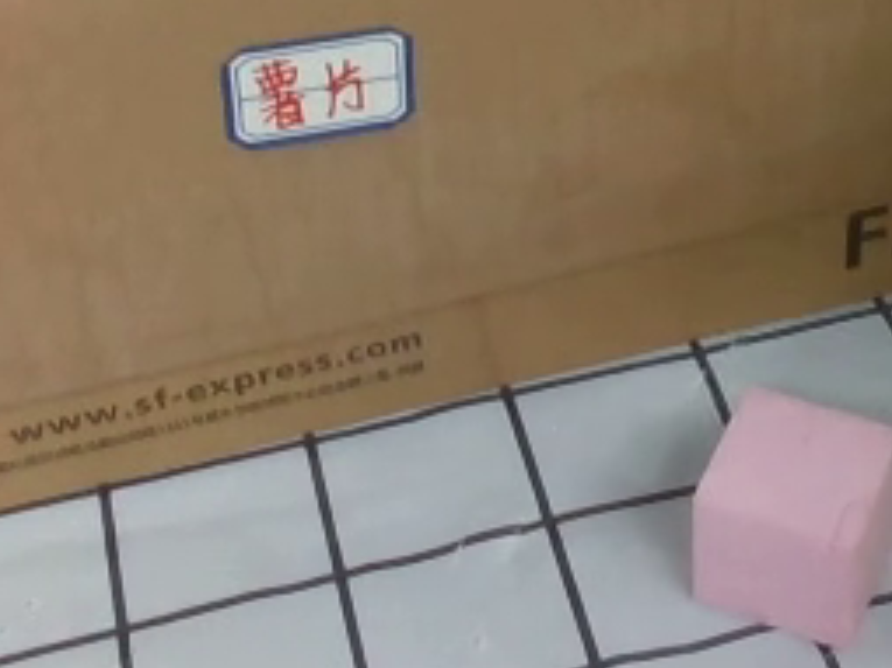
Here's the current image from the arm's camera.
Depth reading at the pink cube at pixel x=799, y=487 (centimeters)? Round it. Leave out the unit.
44
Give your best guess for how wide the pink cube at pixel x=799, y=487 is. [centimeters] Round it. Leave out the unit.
4
